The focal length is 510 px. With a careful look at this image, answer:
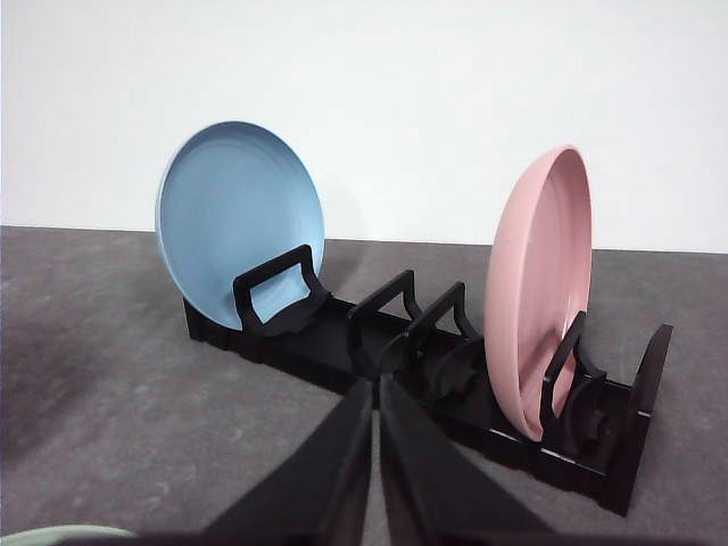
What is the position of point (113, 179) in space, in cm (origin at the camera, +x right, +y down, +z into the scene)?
(-39.5, -14.0, 78.3)

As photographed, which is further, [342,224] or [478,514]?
[342,224]

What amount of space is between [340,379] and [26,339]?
333mm

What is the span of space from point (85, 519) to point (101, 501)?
0.015m

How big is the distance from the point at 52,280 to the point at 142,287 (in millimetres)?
121

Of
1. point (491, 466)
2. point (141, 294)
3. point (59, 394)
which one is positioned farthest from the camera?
point (141, 294)

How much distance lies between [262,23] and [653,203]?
56.4 cm

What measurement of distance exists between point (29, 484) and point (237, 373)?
16.8cm

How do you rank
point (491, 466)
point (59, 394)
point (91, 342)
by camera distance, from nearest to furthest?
1. point (491, 466)
2. point (59, 394)
3. point (91, 342)

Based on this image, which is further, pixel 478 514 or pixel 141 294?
pixel 141 294

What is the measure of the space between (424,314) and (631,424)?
15.8 cm

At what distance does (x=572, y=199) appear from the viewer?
40.6cm

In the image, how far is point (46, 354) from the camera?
0.492m

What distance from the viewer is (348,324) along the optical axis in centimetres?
40.2

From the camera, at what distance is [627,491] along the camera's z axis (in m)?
0.318

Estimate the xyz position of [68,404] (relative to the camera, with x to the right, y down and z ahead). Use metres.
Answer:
(-0.249, 0.109, 0.423)

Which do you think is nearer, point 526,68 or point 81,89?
point 526,68

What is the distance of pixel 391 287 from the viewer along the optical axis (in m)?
0.450

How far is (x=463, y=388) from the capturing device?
42.0 centimetres

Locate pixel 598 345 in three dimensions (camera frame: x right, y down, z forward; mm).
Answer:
(217, 71, 499)

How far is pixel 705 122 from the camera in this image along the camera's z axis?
63.7cm

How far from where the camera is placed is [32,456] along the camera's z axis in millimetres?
368

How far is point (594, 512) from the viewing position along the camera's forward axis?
32.5 cm
